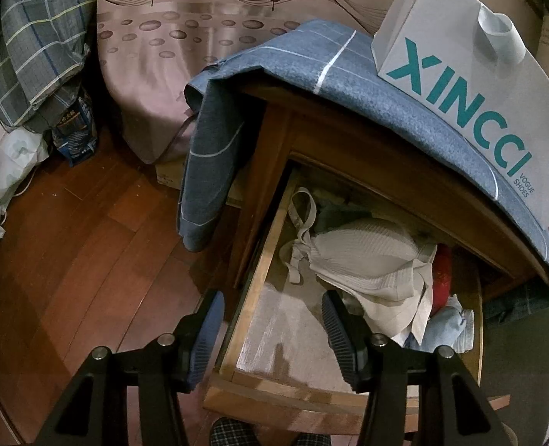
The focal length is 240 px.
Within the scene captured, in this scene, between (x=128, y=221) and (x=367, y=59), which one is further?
(x=128, y=221)

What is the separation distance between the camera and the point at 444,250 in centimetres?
32.7

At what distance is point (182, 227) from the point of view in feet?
0.955

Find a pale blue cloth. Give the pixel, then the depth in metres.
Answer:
[449, 322], 0.263 metres

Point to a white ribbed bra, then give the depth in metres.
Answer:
(372, 257), 0.237 metres

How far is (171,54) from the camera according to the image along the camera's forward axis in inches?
15.23

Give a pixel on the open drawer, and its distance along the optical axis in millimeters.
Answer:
(253, 295), 197 millimeters

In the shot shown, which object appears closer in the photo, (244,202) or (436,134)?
(436,134)

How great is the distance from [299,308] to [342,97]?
235 millimetres

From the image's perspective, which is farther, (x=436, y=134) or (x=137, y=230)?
(x=137, y=230)

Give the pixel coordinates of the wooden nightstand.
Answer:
[353,157]

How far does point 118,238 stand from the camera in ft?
1.633

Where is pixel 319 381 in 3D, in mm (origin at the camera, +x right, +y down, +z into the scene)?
(53, 182, 225)

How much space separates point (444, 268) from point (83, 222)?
0.816m

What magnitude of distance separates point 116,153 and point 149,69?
0.357 metres

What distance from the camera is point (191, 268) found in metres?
0.515

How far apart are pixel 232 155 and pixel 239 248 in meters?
0.183

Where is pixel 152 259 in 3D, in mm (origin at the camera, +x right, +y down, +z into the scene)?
(-287, 84, 500)

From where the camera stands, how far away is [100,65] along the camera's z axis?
358mm

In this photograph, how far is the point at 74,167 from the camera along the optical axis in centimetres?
56.0

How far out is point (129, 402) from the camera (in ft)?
1.016

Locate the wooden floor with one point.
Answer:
[64,272]
